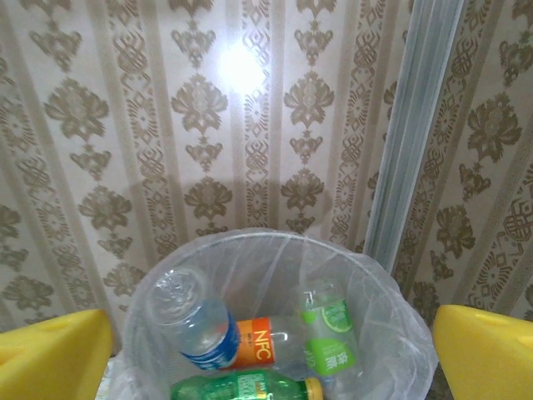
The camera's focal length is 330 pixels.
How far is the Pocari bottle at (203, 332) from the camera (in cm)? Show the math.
Real size ≈ 12.3 cm
Edge pixels: (162, 274), (228, 366)
Apparent size = √((228 − 162)² + (366 − 274)²) = 113 px
Distance from the camera = focal length × real size / apparent size = 330 × 12.3 / 113 = 35.9 cm
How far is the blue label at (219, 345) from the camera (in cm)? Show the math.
Real size ≈ 5.6 cm
Edge pixels: (197, 365), (238, 330)
Apparent size = √((238 − 197)² + (365 − 330)²) = 54 px
Distance from the camera = focal length × real size / apparent size = 330 × 5.6 / 54 = 34.2 cm
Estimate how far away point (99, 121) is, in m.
0.387
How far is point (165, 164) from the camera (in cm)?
43.2
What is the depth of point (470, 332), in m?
0.079
